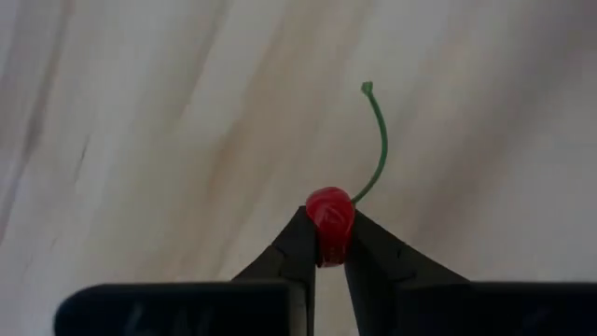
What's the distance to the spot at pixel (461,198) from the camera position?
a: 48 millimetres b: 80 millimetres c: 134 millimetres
c
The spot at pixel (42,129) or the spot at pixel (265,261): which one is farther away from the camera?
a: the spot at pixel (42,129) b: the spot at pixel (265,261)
a
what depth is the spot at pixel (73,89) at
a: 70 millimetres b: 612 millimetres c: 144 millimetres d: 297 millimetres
c
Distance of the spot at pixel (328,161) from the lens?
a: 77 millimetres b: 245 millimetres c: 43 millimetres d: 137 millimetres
d
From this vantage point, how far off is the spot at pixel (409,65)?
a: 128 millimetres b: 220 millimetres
a
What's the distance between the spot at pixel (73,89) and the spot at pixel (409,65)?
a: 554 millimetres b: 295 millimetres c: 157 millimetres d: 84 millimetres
c
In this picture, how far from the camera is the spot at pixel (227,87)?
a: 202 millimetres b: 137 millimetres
b
